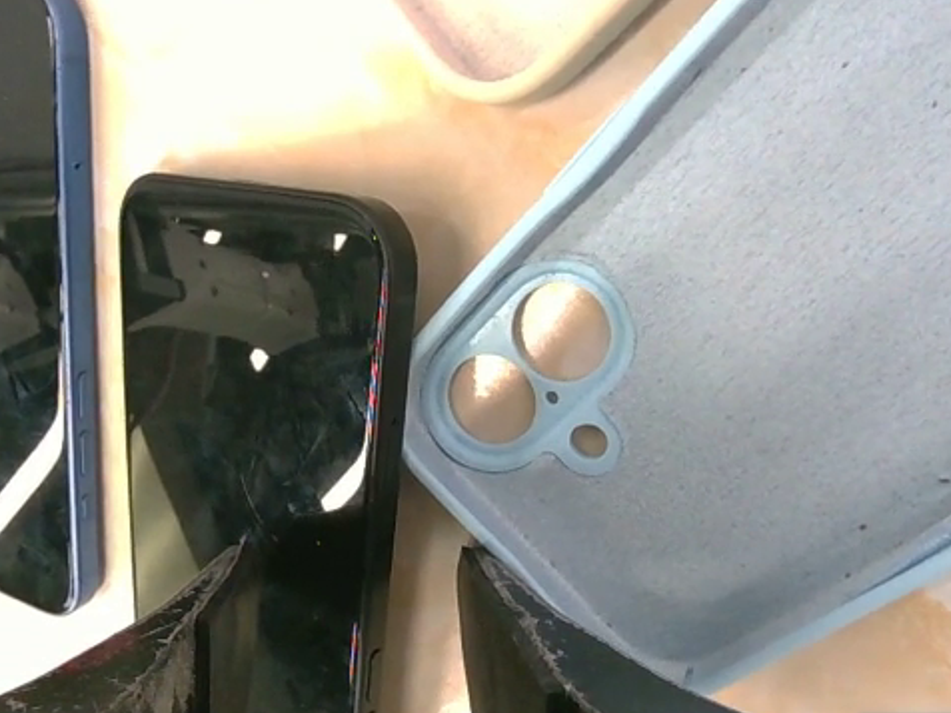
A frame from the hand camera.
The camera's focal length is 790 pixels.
[request] What is the depth value of the light blue case located at (788, 222)? (in centimeters) Return JSON.
[reply] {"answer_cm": 10.7}
[request] Left or right of the claw is the light blue case located at (788, 222)? Return JSON.
[reply] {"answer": "right"}
